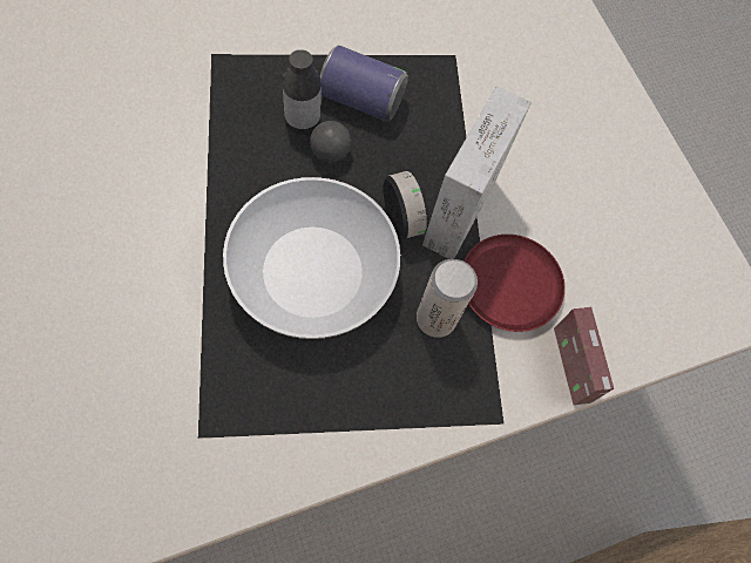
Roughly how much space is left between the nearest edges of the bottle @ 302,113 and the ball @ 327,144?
0.014 m
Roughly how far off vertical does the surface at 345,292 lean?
90°
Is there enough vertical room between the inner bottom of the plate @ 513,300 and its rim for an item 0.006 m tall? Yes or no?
yes
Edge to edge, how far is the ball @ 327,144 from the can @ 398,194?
0.072 m
